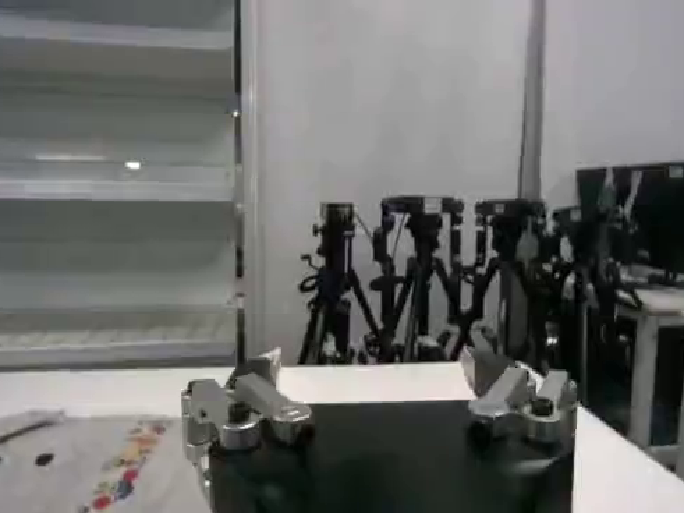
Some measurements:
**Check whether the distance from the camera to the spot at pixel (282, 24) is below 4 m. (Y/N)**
Y

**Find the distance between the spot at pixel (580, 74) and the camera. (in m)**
1.828 m

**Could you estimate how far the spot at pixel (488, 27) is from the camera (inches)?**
69.6 in

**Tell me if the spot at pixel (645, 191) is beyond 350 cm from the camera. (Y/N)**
N

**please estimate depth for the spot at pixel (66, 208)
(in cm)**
139.1 cm

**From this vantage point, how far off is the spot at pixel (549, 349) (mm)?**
1204 mm

